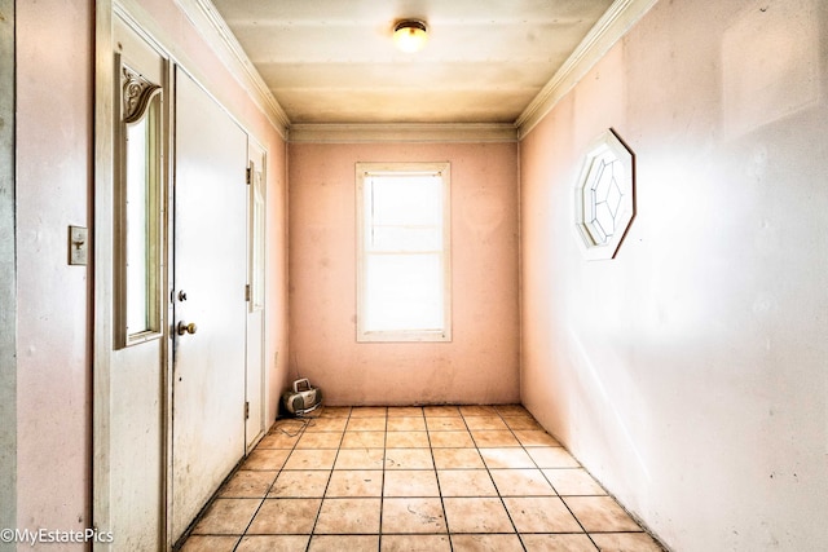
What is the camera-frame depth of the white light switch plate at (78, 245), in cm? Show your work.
Edge pixels: (78, 225), (78, 265)
Actual size parallel to the image plane ≈ 12.8 cm
Apparent size = 265 − 225 = 40 px
Focal length ≈ 410 px
Depth = focal length × actual size / apparent size = 410 × 12.8 / 40 = 131.2 cm
